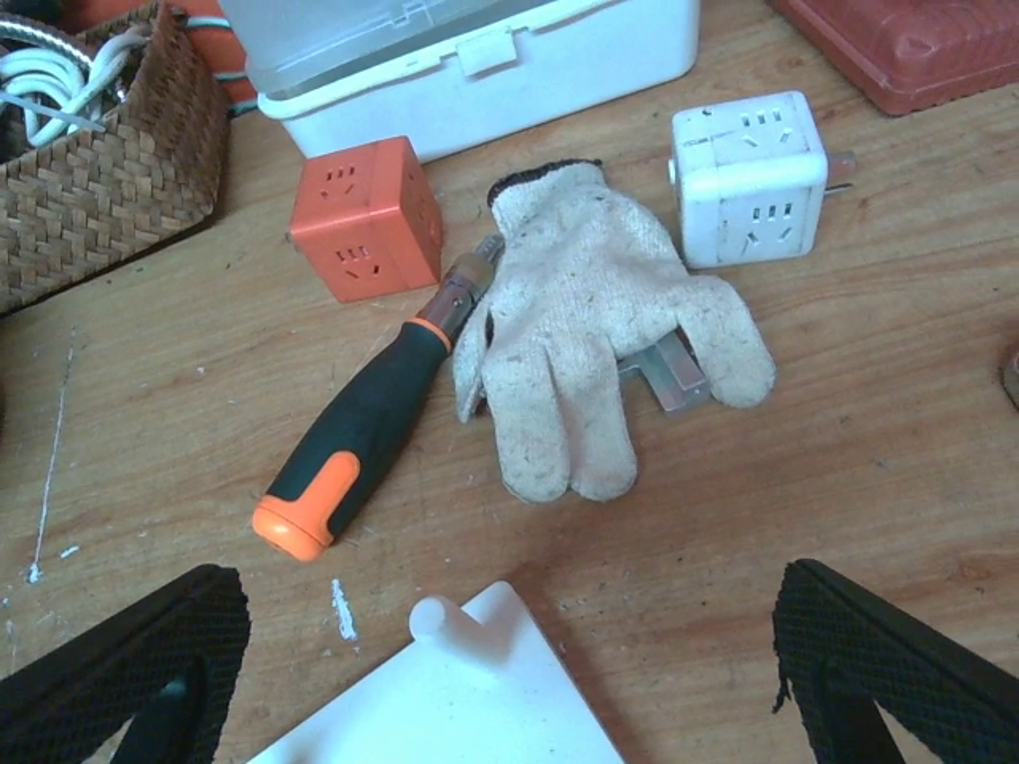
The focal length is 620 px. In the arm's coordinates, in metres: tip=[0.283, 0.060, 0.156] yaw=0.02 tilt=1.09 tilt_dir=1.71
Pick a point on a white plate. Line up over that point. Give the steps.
White plate: at (464, 701)
Going straight down, the gripper lands at: (610, 709)
Offset right in the image ≈ -0.048 m
Offset up in the image ≈ 0.002 m
Image right, in the arm's axes = (cos(yaw), sin(yaw)) = (cos(0.02), sin(0.02)) = (1.000, 0.020)
Image up, in the arm's axes = (-sin(yaw), cos(yaw)) = (-0.020, 1.000)
Move = offset right × image right + offset up × image up = -0.048 × (1.000, 0.020) + 0.002 × (-0.020, 1.000) = (-0.048, 0.001) m
New position = tip + move = (0.283, 0.060) + (-0.048, 0.001) = (0.235, 0.061) m
Distance to move = √((-0.048)² + 0.001²) = 0.048 m
Lined up to begin with (within 0.02 m)? 0.048 ≥ 0.02, so no
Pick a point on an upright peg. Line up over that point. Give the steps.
Upright peg: at (433, 618)
Going straight down, the gripper lands at: (610, 709)
Offset right in the image ≈ -0.038 m
Offset up in the image ≈ 0.015 m
Image right, in the arm's axes = (cos(yaw), sin(yaw)) = (cos(0.02), sin(0.02)) = (1.000, 0.020)
Image up, in the arm's axes = (-sin(yaw), cos(yaw)) = (-0.020, 1.000)
Move = offset right × image right + offset up × image up = -0.038 × (1.000, 0.020) + 0.015 × (-0.020, 1.000) = (-0.038, 0.014) m
New position = tip + move = (0.283, 0.060) + (-0.038, 0.014) = (0.245, 0.074) m
Distance to move = √((-0.038)² + 0.014²) = 0.040 m
Lined up to begin with (within 0.02 m)? 0.040 ≥ 0.02, so no
